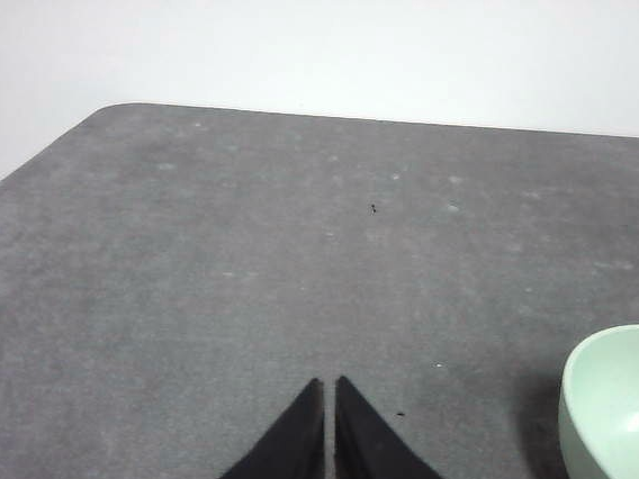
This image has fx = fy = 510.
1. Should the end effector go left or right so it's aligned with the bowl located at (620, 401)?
right
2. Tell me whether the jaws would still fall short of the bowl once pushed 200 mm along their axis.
no
